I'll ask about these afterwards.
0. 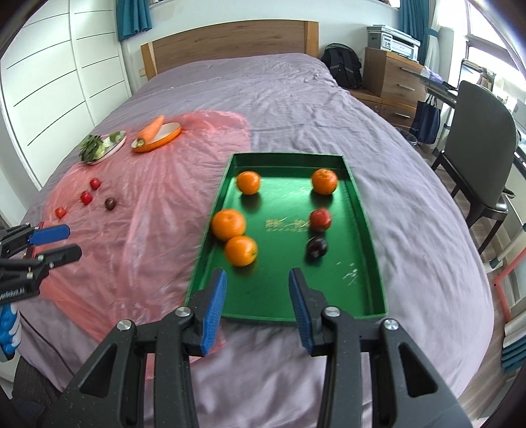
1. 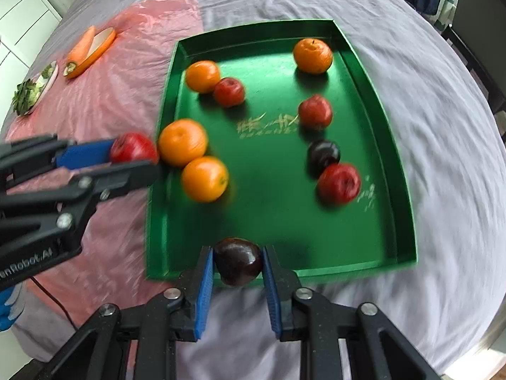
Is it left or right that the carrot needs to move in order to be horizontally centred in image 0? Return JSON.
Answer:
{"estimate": "right"}
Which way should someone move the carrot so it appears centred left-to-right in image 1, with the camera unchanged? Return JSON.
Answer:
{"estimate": "right"}
